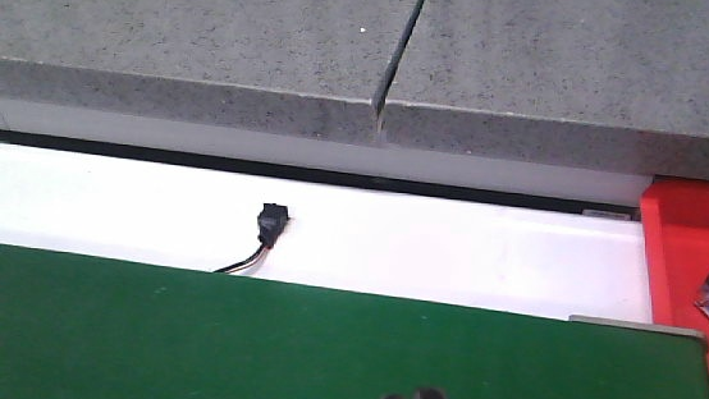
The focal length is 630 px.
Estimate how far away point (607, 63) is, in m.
0.521
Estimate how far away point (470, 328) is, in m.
0.366
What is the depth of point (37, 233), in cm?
52.1
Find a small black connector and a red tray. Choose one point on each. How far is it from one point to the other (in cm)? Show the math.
Small black connector: at (274, 218), depth ≈ 51.6 cm
Red tray: at (689, 215), depth ≈ 51.3 cm
Gap across the image ≈ 33.6 cm
Depth gap = 51.6 - 51.3 = 0.3 cm
Straight-line distance = sqrt(gap across the image^2 + depth gap^2) = sqrt(33.6^2 + 0.3^2) = 33.6 cm
